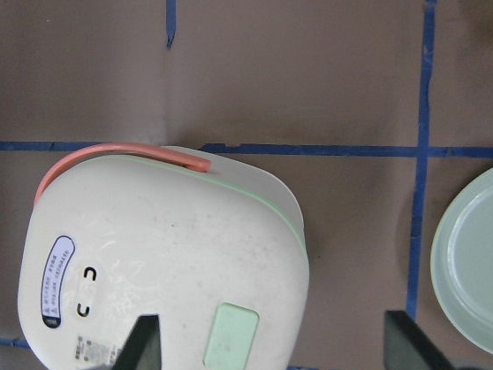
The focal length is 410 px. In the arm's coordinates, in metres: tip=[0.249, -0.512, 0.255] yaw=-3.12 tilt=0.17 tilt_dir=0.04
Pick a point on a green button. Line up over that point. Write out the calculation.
Green button: at (232, 332)
Where the gripper would land: (283, 263)
Error right in the picture: about -0.031 m
Error up in the picture: about -0.041 m
Picture right, in the arm's axes = (cos(yaw), sin(yaw)) = (cos(-3.12), sin(-3.12)) = (-1.000, -0.022)
Picture up, in the arm's axes = (-sin(yaw), cos(yaw)) = (0.022, -1.000)
Move = error right * picture right + error up * picture up = -0.031 * (-1.000, -0.022) + (-0.041) * (0.022, -1.000) = (0.030, 0.042) m
New position = tip + move = (0.249, -0.512) + (0.030, 0.042) = (0.279, -0.470) m
Length of the move = sqrt(0.030^2 + 0.042^2) = 0.052 m
Lined up before the move (within 0.02 m)? 0.052 >= 0.02, so no
